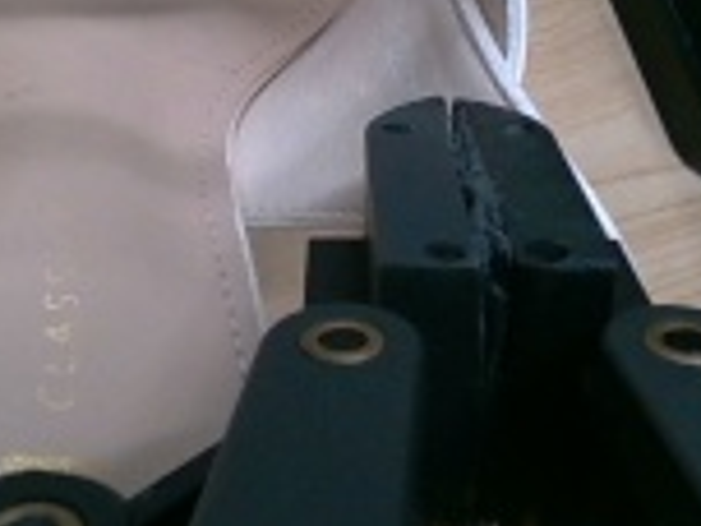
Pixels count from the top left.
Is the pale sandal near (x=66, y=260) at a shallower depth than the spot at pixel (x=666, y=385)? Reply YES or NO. NO
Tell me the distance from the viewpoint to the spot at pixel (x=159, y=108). 15.3 cm
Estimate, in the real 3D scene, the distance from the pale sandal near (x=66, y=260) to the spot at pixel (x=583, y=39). 11.2 cm
